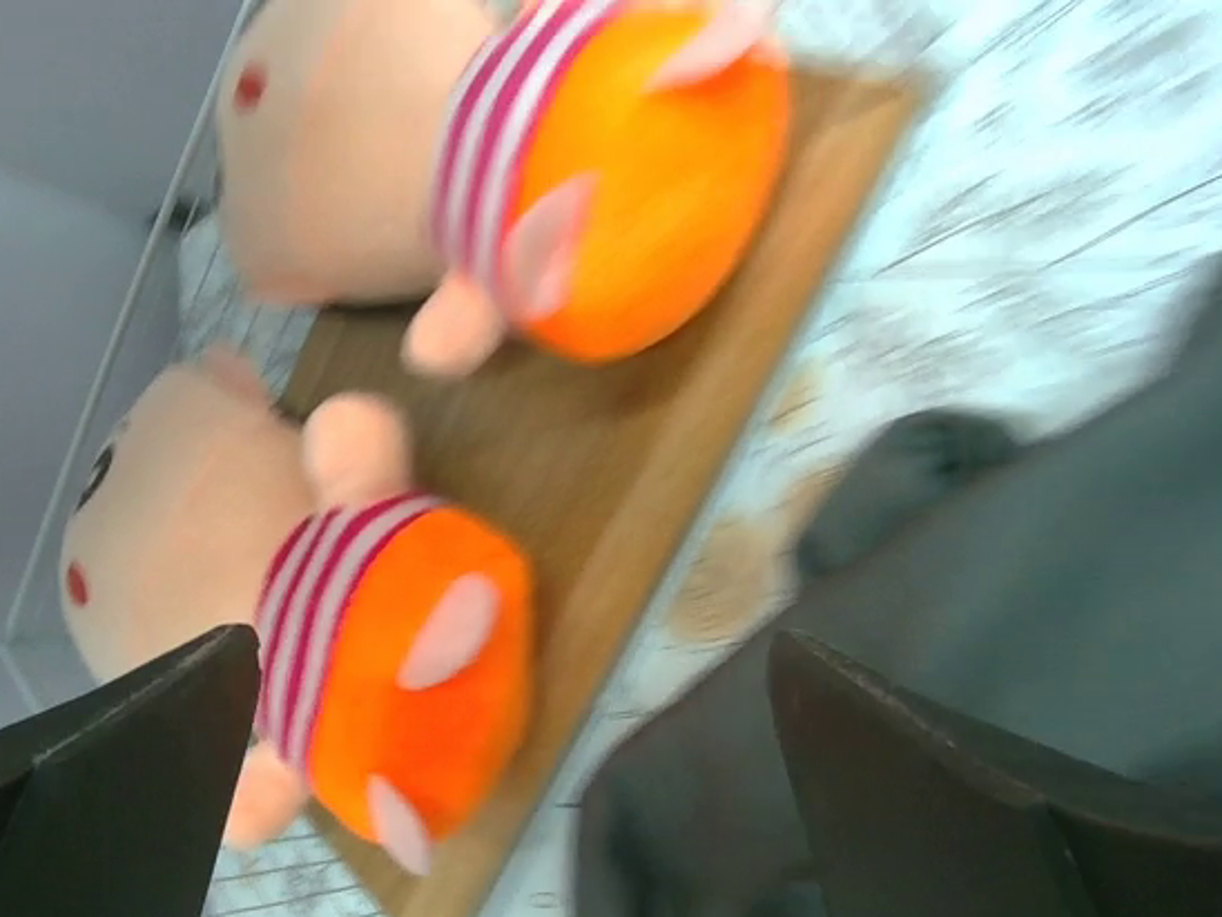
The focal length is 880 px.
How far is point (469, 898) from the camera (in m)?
0.274
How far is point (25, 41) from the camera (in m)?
0.356
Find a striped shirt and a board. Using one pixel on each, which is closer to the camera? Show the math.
Striped shirt: pixel (317, 570), depth: about 22.5 cm
Board: pixel (594, 462), depth: about 26.4 cm
Depths: 22.5 < 26.4
Closer: striped shirt
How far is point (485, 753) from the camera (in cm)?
23.4
